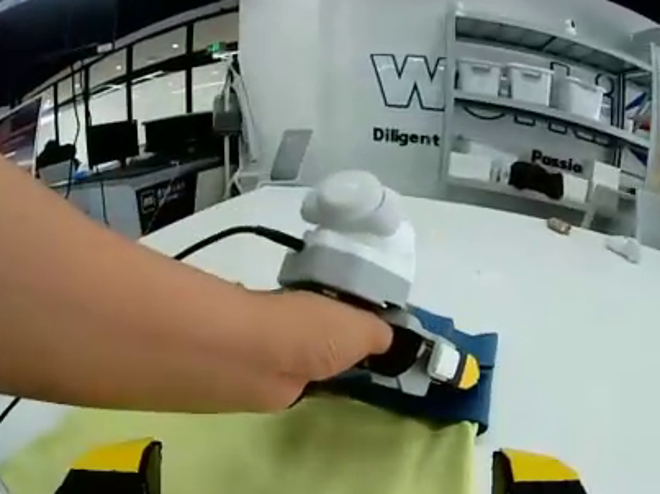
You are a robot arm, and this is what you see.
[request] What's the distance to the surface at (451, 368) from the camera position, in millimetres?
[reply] ~209 mm.
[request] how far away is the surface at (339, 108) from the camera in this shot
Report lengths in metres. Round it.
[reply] ~2.68 m.
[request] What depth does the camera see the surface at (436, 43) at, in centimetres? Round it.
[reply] ~229 cm.
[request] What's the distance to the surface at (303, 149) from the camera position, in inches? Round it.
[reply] ~86 in.
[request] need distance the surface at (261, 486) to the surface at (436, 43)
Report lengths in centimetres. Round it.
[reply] ~290 cm.
